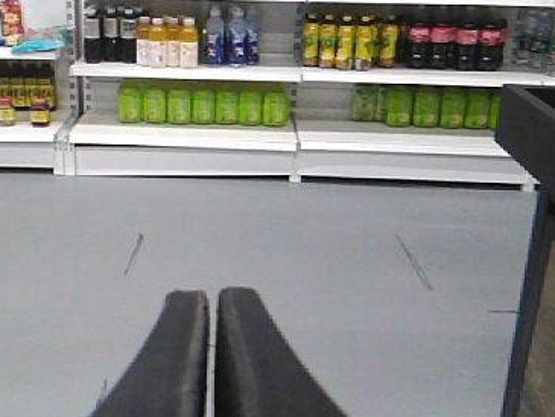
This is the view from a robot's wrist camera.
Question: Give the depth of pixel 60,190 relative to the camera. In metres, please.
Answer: It's 2.687 metres away.

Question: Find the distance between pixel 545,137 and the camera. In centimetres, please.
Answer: The depth is 115.2 centimetres.

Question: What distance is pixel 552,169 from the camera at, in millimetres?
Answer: Maybe 1129 millimetres.

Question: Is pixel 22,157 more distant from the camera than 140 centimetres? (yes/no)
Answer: yes

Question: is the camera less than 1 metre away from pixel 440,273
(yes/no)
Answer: no

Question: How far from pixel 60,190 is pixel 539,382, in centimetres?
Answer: 188.7 centimetres or so.

